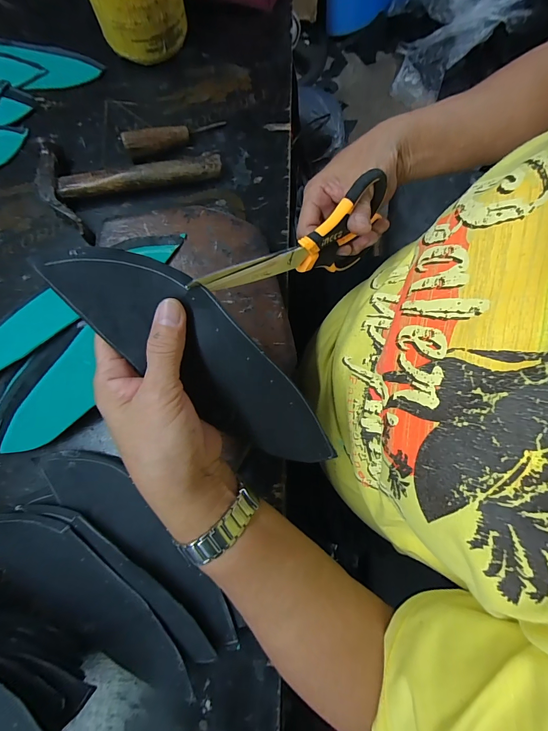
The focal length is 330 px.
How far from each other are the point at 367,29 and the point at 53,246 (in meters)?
1.593

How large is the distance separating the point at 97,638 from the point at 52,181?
1.395 ft

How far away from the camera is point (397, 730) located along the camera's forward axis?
188mm

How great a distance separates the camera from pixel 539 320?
154mm

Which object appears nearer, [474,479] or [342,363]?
[474,479]

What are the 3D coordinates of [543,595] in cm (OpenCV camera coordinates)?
(11.2, 9.5, 13.6)

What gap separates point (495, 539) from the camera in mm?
152

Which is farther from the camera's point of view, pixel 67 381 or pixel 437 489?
pixel 67 381

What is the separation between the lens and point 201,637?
0.848 ft

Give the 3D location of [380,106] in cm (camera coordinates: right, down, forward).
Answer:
(40.9, -99.2, 125.2)

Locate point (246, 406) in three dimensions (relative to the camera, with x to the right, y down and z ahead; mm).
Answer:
(-19, 29, 229)

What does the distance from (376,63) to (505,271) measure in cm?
157.6

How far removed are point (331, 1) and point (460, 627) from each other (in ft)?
6.128

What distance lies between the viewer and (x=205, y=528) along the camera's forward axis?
19.2cm

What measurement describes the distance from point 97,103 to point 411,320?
16.91 inches

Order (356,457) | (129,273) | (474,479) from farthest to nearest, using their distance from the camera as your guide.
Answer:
1. (356,457)
2. (129,273)
3. (474,479)

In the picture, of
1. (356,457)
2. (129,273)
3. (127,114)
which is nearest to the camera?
(129,273)

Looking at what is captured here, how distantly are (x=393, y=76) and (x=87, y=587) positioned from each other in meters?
1.722

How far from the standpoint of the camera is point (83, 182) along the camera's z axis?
0.334 metres

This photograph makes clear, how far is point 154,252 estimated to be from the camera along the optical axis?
0.319 meters

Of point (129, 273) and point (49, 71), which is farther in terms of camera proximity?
point (49, 71)

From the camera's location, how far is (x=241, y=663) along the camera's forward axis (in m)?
0.272

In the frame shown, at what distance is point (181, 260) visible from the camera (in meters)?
0.321
